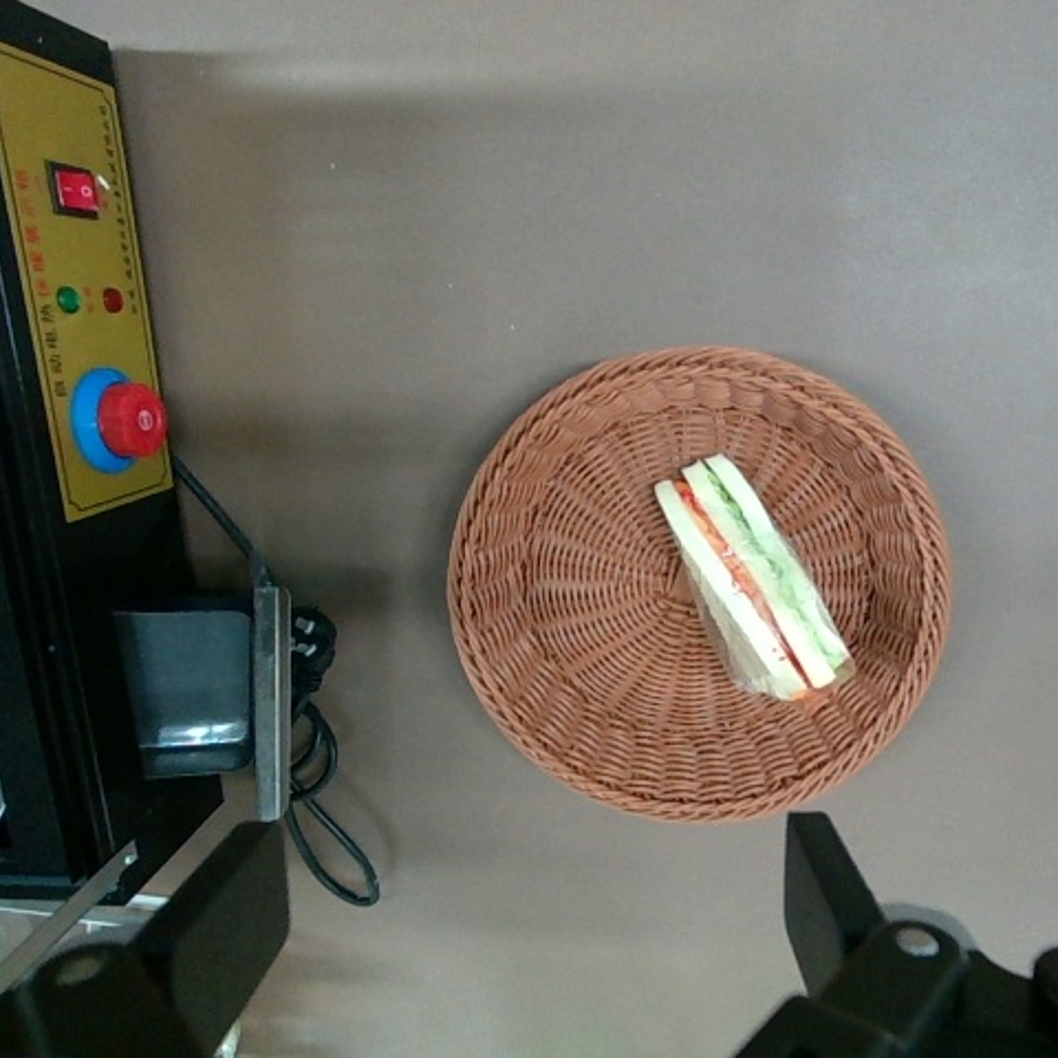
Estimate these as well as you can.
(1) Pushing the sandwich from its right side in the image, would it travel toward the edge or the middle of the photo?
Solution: the middle
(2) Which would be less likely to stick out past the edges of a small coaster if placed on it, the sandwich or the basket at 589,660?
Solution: the sandwich
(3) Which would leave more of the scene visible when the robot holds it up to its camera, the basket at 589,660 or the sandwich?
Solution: the sandwich
